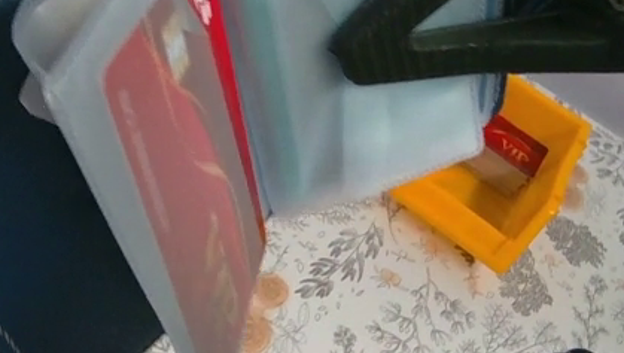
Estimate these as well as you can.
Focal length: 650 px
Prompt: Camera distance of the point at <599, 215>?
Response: 26.9in

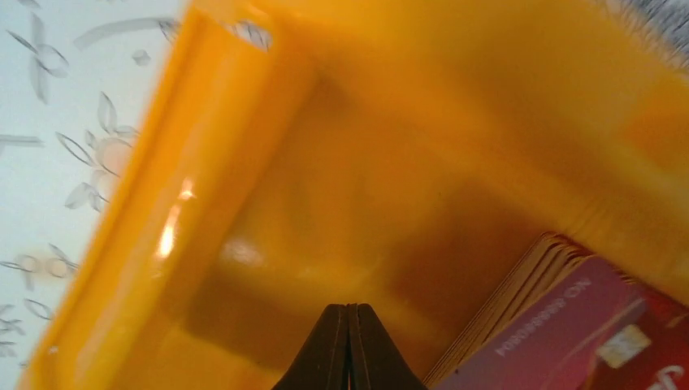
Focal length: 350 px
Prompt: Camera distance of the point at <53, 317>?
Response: 4.6in

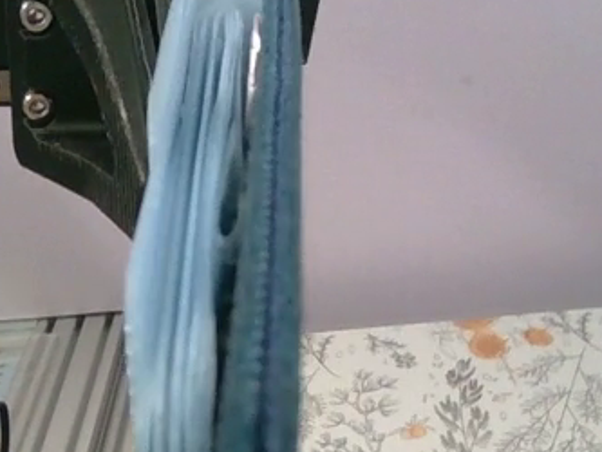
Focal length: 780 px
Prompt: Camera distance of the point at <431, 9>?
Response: 22.1in

